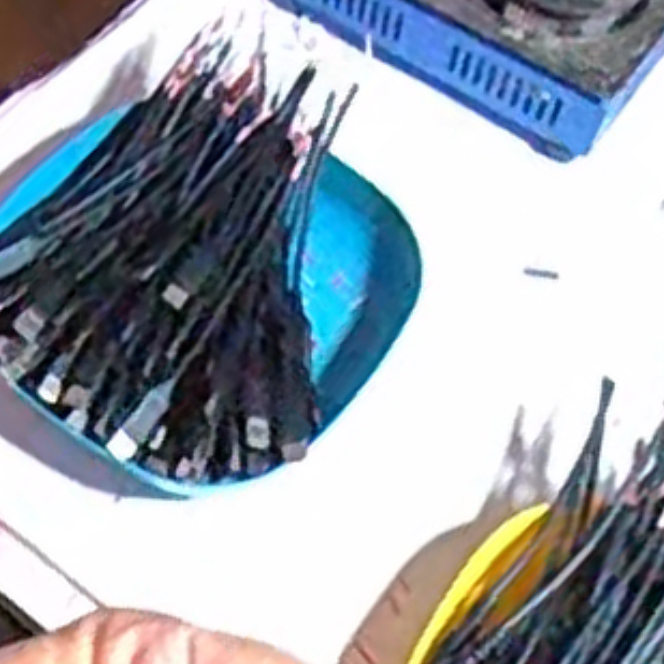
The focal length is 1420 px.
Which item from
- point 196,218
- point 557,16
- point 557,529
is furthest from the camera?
point 557,16

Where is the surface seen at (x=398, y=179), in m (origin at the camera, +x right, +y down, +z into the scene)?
(0.025, -0.057, 0.530)

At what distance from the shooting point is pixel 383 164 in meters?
0.529

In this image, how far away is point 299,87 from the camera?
0.521 metres

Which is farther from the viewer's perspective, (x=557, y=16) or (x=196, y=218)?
(x=557, y=16)

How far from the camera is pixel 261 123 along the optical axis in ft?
1.672

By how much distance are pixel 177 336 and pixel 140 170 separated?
0.065 metres

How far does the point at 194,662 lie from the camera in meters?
0.244

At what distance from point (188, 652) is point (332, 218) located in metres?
0.279

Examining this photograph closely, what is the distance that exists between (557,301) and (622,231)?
4.3 cm

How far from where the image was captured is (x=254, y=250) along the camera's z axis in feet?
1.609

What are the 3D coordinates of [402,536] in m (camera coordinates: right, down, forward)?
(0.022, 0.065, 0.472)

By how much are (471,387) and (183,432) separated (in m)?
0.106

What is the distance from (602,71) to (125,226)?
19.3 centimetres

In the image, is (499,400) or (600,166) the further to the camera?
(600,166)

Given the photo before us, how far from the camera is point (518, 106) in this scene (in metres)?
0.545

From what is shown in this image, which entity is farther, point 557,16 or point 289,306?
point 557,16

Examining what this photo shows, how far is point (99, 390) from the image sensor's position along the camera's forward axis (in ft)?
1.477

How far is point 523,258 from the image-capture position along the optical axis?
53.4 cm

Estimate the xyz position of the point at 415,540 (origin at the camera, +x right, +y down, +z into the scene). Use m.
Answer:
(0.026, 0.066, 0.471)

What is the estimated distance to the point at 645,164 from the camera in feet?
1.840

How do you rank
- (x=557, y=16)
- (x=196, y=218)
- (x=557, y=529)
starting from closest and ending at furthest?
(x=557, y=529) < (x=196, y=218) < (x=557, y=16)

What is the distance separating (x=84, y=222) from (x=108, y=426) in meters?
0.071
